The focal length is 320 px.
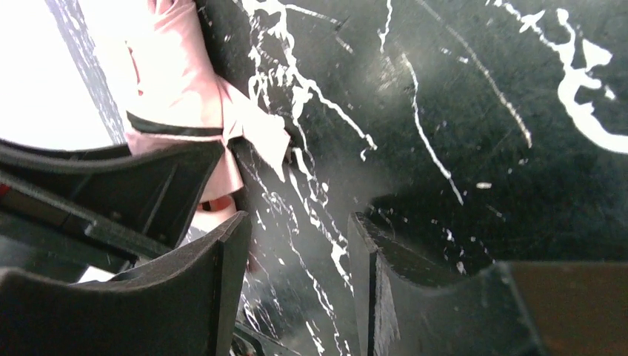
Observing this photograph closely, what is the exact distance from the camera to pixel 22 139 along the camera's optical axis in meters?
0.59

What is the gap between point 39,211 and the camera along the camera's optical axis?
158 millimetres

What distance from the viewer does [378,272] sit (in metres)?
0.08

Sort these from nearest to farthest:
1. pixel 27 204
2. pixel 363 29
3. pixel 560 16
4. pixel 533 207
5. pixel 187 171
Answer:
pixel 560 16 < pixel 533 207 < pixel 363 29 < pixel 27 204 < pixel 187 171

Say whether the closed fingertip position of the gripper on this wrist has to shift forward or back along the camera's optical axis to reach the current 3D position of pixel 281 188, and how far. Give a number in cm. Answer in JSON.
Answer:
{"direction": "forward", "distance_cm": 4.9}

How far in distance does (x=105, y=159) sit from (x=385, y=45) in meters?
0.20

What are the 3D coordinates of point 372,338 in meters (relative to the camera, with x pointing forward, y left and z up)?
(0.083, -0.015, -0.041)

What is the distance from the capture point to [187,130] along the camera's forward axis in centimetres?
18.9

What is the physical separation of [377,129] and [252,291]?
0.25 metres

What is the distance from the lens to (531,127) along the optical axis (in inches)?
3.39

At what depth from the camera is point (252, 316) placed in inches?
13.82

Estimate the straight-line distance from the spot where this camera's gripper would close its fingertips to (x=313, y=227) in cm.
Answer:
4.1

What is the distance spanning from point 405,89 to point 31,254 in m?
0.19

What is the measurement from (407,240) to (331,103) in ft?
0.22

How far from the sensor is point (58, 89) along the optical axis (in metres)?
0.62

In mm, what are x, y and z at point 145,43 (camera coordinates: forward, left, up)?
(169, 90, 73)

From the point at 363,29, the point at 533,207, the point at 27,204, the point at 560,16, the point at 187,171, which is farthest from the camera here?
the point at 187,171

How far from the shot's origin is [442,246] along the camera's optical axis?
0.405ft

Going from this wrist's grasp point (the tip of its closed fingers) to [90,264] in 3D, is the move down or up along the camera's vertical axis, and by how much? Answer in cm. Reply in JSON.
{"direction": "down", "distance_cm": 2.7}

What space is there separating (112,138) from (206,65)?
525 millimetres

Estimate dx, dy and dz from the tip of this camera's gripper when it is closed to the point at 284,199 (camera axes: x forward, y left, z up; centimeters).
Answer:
(5.2, 1.1, 0.6)

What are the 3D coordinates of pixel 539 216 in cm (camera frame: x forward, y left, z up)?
(9.3, -6.6, -1.0)

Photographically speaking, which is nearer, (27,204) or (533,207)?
(533,207)

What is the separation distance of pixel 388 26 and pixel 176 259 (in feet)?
0.32

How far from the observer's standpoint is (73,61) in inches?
23.94

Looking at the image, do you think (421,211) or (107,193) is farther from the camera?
(107,193)
